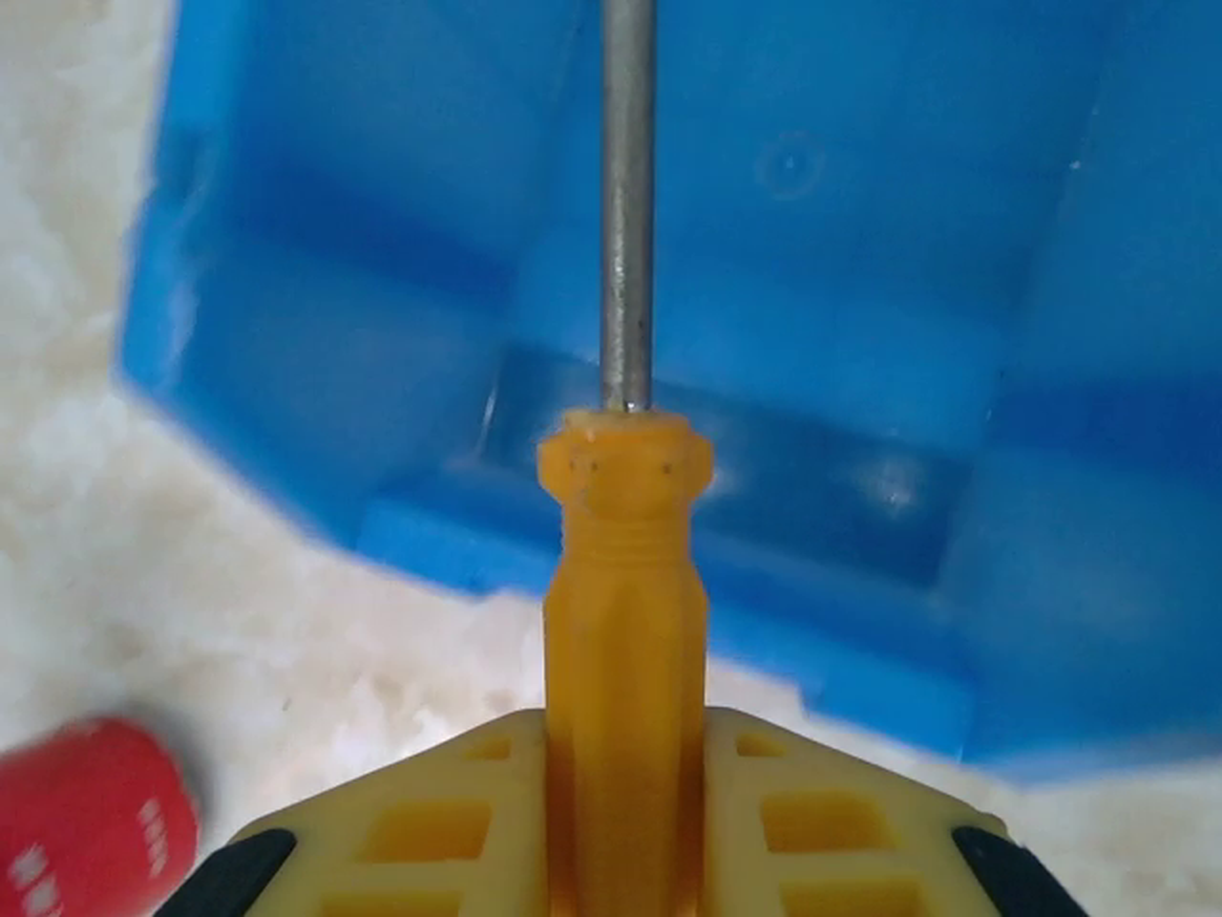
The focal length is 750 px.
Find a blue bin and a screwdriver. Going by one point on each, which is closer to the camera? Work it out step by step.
Blue bin: pixel (940, 211), depth ~ 18.1 cm
Screwdriver: pixel (625, 469), depth ~ 7.1 cm
Compare the depths: 7.1 < 18.1
Closer to the camera: screwdriver
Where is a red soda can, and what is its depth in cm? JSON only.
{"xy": [100, 822], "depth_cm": 20.7}
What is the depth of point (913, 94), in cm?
18.1
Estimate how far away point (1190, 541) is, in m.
0.094
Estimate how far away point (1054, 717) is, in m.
0.115
